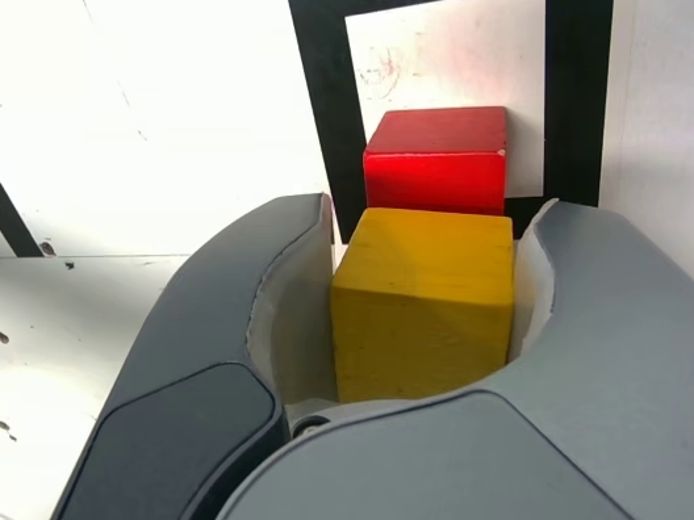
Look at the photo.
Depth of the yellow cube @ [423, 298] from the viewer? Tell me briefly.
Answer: Around 11.1 cm.
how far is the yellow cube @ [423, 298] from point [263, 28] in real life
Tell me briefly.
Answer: approx 11.7 cm
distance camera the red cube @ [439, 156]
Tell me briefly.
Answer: 14.2 cm from the camera.
